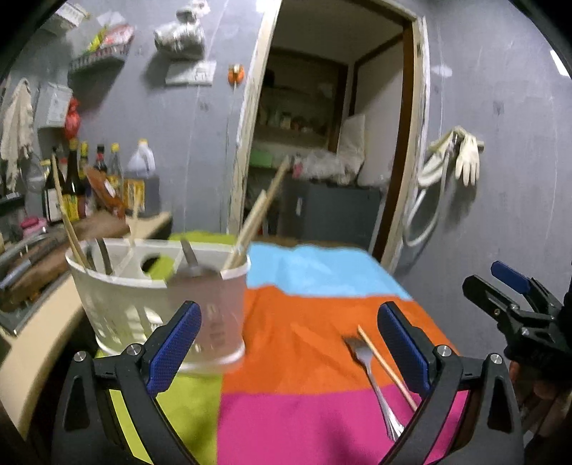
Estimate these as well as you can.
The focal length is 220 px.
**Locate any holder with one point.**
(143, 297)

